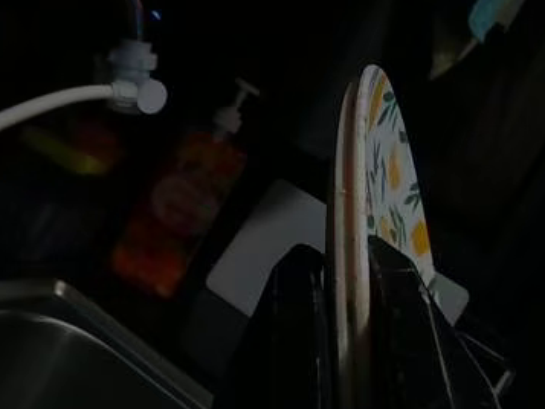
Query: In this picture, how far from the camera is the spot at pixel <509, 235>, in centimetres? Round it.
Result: 78 centimetres
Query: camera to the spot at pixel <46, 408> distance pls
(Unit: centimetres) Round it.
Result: 60 centimetres
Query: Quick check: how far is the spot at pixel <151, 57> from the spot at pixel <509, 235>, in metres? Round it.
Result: 0.52 metres
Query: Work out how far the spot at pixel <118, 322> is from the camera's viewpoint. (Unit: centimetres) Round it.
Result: 64 centimetres
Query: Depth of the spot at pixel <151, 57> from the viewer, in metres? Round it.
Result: 0.49 metres
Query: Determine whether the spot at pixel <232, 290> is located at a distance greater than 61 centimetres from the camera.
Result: Yes
